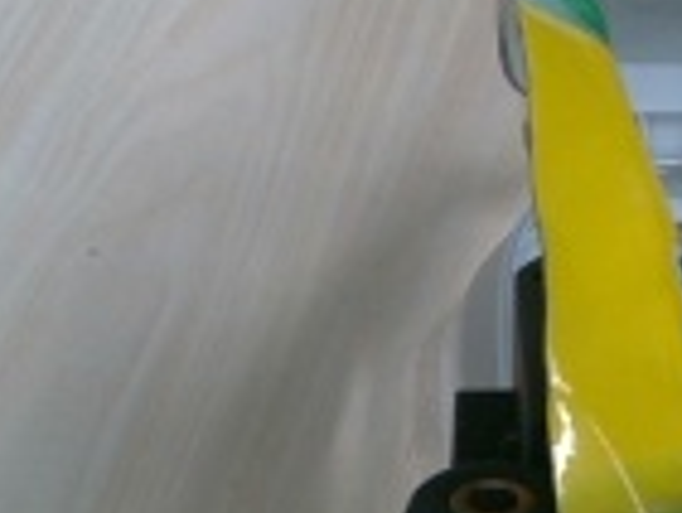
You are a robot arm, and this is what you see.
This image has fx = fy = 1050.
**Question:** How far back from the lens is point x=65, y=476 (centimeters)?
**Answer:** 26.4 cm

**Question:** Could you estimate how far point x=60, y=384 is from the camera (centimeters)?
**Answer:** 27.0 cm

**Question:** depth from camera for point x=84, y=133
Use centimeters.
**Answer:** 28.6 cm

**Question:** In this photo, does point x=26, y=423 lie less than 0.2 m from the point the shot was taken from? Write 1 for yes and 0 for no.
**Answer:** 0

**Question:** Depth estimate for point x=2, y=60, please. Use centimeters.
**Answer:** 29.1 cm

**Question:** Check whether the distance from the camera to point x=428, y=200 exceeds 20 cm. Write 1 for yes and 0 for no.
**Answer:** 1

